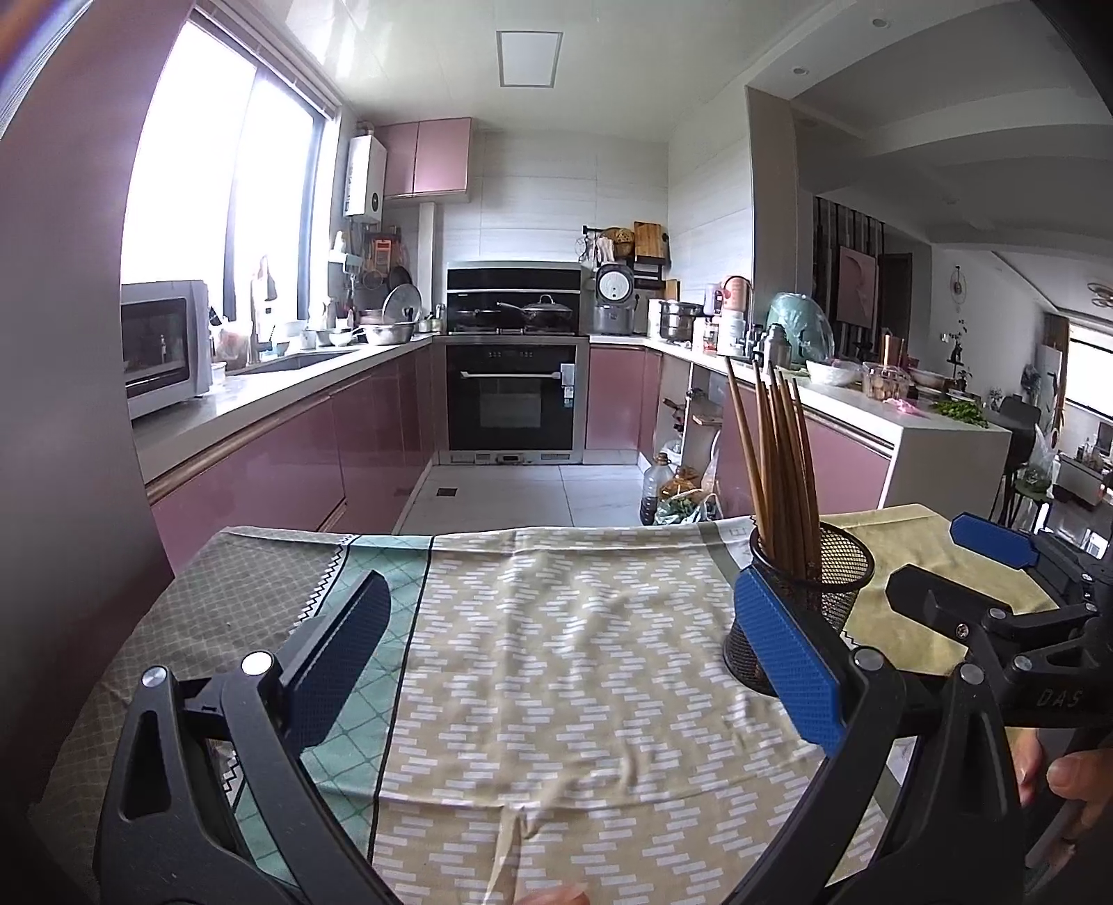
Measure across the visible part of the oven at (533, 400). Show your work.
Real span ≈ 82.3 cm
Opposite edges: (446, 399), (585, 401)
Span in the image = √((585 - 446)² + (401 - 399)²) = 139 px
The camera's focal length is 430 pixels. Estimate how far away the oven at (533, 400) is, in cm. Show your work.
Depth = focal length · real span / span in the image = 430 · 82.3 / 139 = 254.6 cm
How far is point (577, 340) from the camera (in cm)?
241.0
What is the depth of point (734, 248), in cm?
185.5
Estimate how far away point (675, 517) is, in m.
1.485
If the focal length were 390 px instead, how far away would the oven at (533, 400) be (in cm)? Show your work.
Depth = focal length · real span / span in the image = 390 · 82.3 / 139 = 230.9 cm
